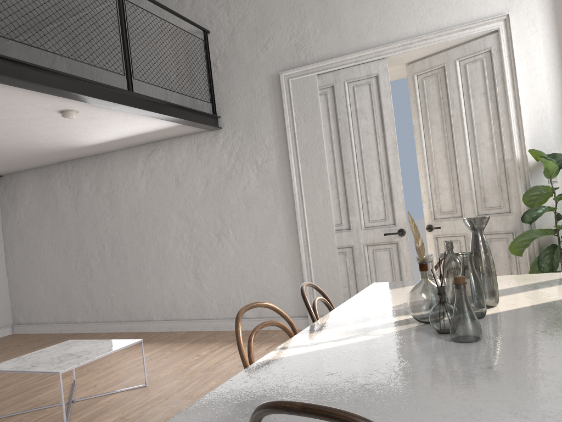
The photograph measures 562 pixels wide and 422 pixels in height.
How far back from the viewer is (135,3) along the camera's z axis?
252 inches

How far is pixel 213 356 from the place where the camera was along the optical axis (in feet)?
15.7

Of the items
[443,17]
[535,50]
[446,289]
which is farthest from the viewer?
[443,17]

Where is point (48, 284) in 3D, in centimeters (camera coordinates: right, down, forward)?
(-346, 103, 724)

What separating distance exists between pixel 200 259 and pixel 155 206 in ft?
3.16

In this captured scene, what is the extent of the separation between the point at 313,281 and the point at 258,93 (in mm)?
2260

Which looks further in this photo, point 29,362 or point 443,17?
point 443,17

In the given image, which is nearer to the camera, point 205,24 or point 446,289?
point 446,289

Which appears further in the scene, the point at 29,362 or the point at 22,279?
the point at 22,279

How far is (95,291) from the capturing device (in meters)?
6.86

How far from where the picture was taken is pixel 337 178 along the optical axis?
17.6 feet

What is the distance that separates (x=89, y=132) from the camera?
17.5ft

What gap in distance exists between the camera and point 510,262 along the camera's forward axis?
473 cm

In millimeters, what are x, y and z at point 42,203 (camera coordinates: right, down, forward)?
(-3546, -181, 7238)

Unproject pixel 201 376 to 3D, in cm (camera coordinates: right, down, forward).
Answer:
(-69, 139, 419)

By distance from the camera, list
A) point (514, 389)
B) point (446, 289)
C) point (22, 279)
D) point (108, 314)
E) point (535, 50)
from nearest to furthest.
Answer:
1. point (514, 389)
2. point (446, 289)
3. point (535, 50)
4. point (108, 314)
5. point (22, 279)

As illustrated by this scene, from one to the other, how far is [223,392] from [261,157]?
4481 mm

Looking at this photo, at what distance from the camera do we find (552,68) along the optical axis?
4442 mm

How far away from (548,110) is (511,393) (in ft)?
13.4

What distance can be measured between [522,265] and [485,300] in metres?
2.96

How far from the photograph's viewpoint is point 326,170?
5376 millimetres

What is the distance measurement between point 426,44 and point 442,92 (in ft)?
1.76

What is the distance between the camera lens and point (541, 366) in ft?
4.23
